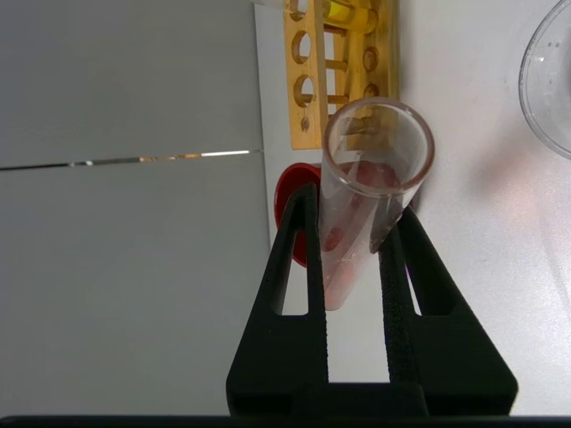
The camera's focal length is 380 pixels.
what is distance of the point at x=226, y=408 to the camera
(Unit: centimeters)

53.1 centimeters

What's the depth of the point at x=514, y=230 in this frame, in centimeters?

25.1 centimeters

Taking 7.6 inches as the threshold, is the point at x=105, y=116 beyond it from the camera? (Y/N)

Y

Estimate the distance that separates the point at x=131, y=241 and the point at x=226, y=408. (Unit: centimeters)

27.0 centimeters

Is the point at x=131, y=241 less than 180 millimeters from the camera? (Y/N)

N

